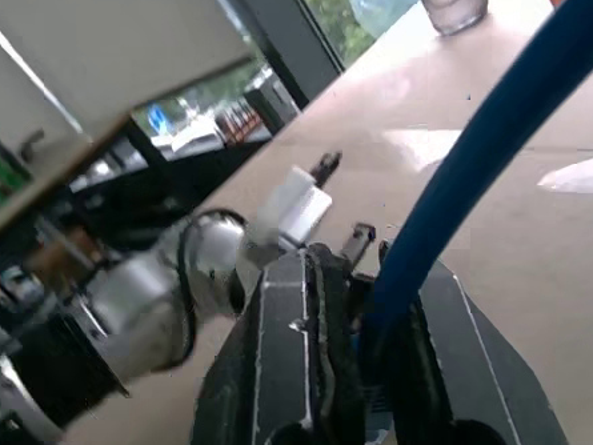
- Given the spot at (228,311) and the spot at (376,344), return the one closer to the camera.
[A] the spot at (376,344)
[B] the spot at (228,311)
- [A]
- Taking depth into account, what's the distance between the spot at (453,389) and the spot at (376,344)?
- 1.5 cm
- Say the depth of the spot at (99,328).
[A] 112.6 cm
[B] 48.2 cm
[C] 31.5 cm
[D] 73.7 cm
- [C]
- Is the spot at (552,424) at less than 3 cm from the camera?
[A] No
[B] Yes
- [A]
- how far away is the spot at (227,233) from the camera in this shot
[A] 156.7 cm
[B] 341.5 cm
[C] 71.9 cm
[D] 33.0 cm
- [D]
